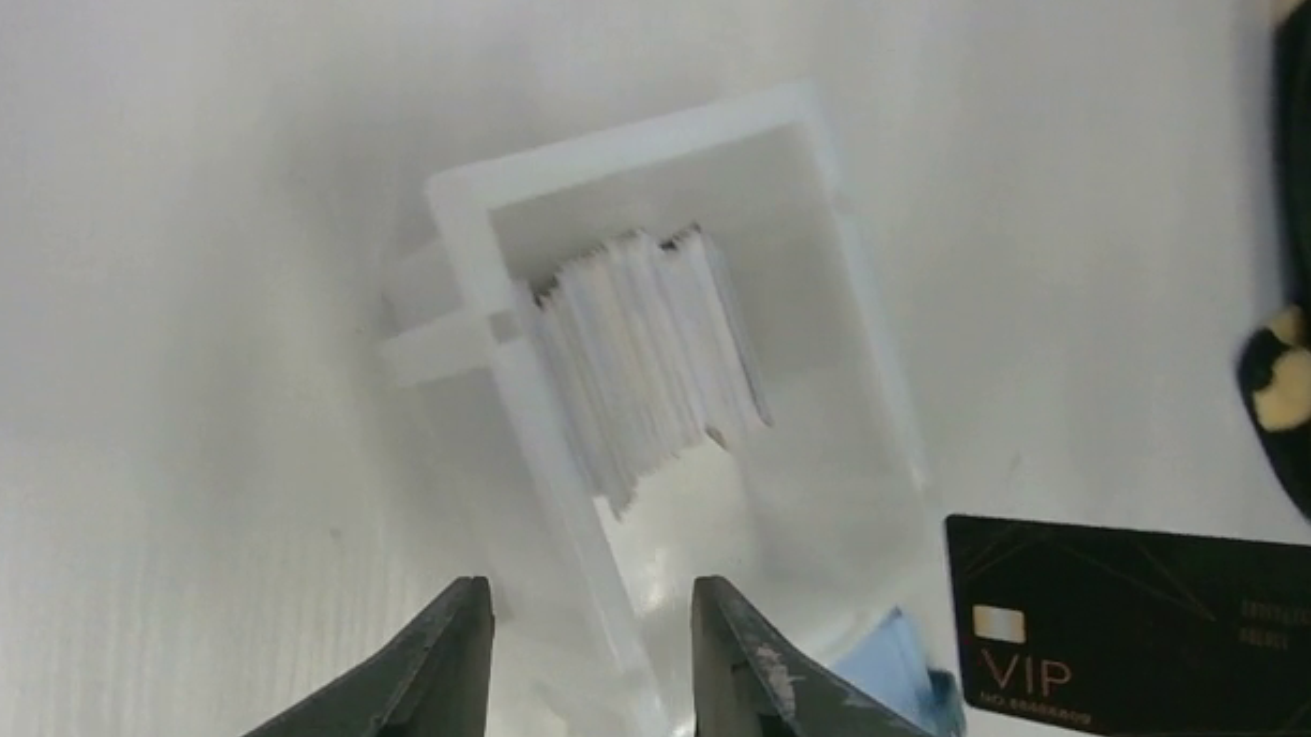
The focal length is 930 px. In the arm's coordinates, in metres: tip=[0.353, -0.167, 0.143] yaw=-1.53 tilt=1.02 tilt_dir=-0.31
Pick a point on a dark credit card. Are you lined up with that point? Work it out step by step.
Dark credit card: pixel (1151, 639)
Going straight down, the gripper lands at: (362, 560)
Error right in the image ≈ 0.123 m
Error up in the image ≈ -0.013 m
Image right, in the arm's axes = (cos(yaw), sin(yaw)) = (cos(-1.53), sin(-1.53)) = (0.041, -0.999)
Image up, in the arm's axes = (-sin(yaw), cos(yaw)) = (0.999, 0.041)
Move = error right × image right + error up × image up = 0.123 × (0.041, -0.999) + (-0.013) × (0.999, 0.041) = (-0.008, -0.123) m
Goal = tip + move = (0.353, -0.167) + (-0.008, -0.123) = (0.345, -0.290) m
Length of the move = √((-0.008)² + (-0.123)²) = 0.123 m
Lined up (within 0.02 m)? 0.123 ≥ 0.02, so no
